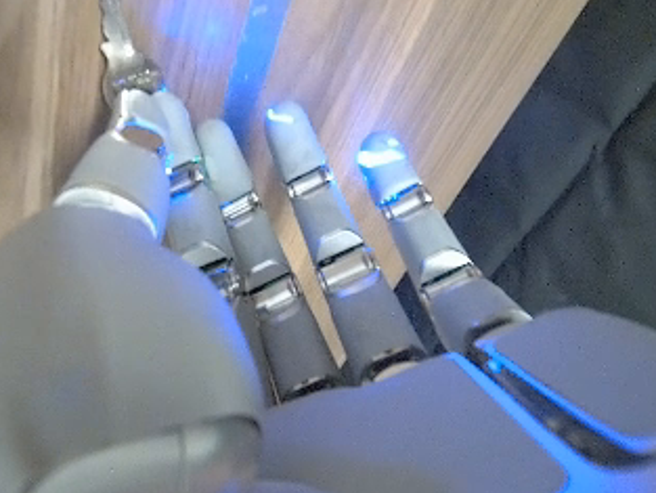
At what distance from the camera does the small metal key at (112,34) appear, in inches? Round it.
5 in
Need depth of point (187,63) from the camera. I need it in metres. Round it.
0.16 m
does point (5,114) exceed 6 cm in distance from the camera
yes
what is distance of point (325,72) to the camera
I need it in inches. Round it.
8 in
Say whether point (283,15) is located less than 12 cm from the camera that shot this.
no
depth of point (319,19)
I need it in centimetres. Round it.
19 cm
